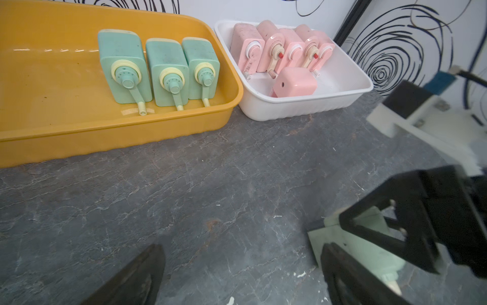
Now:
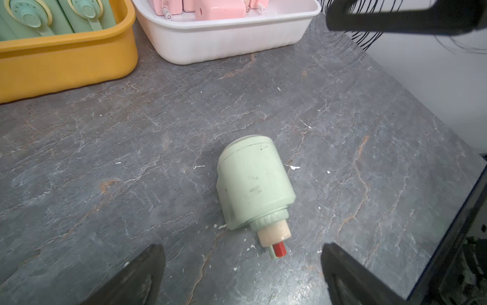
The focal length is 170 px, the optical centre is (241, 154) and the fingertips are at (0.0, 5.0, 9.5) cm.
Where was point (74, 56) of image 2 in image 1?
[200, 119]
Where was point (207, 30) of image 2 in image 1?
[288, 102]
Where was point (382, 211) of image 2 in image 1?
[433, 282]
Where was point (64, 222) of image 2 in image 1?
[184, 253]
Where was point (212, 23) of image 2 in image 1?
[294, 99]
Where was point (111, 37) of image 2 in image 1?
[227, 109]
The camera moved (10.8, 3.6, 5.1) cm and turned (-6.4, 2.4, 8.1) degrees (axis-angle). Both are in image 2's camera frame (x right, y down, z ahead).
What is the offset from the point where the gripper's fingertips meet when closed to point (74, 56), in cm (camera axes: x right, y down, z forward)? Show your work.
Match in image 1: (200, 119)
Lens distortion: small
Without the rotation = (200, 119) rotated by (6.4, -2.4, -8.1) degrees = (185, 105)
Shift in x = 185 - 74 = 111 px
Pixels from centre = 185 - 241 = -56 px
Depth = (focal length · move right - pixels from centre · move ahead) / shift = (170 · 10.8 - (-56) · 5.1) / 111 = (1836 - (-285.6)) / 111 = 2121.6 / 111 = 19.1 cm
Right of the camera ≈ -18.9 cm
Down from the camera ≈ -10.3 cm
From the fingertips = (right, down, depth) - fingertips = (-18.9, -10.3, 19.1) - (0.0, 5.0, 9.5) = (-18.9, -15.3, 9.6) cm
Between the fingers? no
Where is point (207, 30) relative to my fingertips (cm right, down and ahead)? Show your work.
Match in image 1: (288, 102)
Lens distortion: small
Without the rotation = (288, 102) rotated by (6.4, -2.4, -8.1) degrees = (273, 75)
Shift in x = 273 - 207 = 66 px
Pixels from centre = 273 - 241 = 32 px
Depth = (focal length · move right - pixels from centre · move ahead) / shift = (170 · 10.8 - 32 · 5.1) / 66 = (1836 - 163.2) / 66 = 1672.8 / 66 = 25.3 cm
Right of the camera ≈ -5.2 cm
Down from the camera ≈ -17.2 cm
From the fingertips = (right, down, depth) - fingertips = (-5.2, -17.2, 25.3) - (0.0, 5.0, 9.5) = (-5.2, -22.2, 15.8) cm
Between the fingers? no
